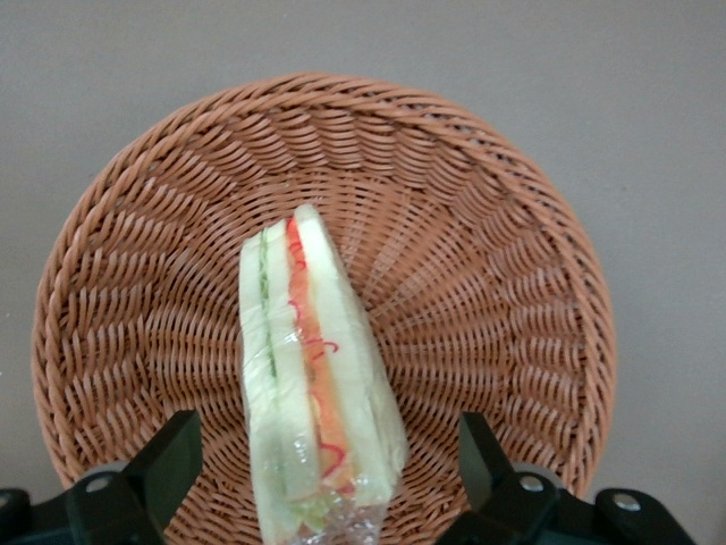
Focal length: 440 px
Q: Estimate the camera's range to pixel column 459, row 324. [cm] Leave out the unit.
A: 25
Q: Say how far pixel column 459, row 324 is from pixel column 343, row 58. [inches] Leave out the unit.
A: 7
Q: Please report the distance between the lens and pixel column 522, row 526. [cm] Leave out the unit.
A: 9
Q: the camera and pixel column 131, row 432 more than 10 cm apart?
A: yes
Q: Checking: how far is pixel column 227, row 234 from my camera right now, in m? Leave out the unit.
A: 0.25
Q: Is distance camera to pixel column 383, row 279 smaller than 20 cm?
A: no
